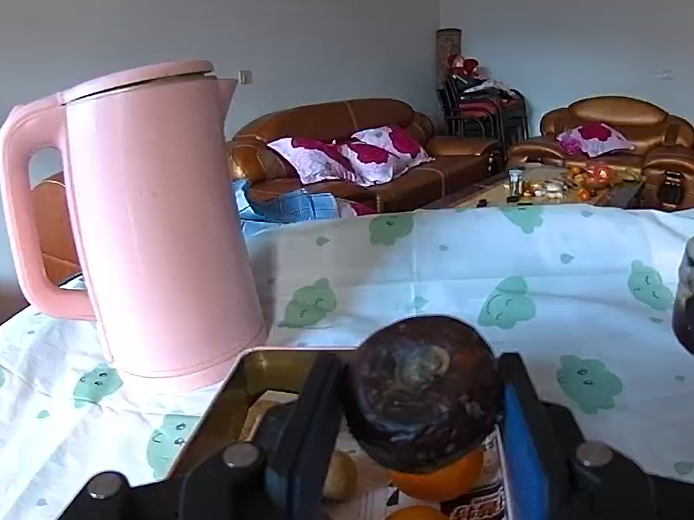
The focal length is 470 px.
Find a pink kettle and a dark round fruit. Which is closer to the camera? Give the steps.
Pink kettle: pixel (169, 296), depth ~ 29.0 cm
Dark round fruit: pixel (424, 392), depth ~ 9.9 cm
Depths: 9.9 < 29.0
Closer: dark round fruit
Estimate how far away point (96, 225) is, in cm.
26.3
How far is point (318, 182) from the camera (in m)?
2.318
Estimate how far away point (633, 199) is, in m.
2.053
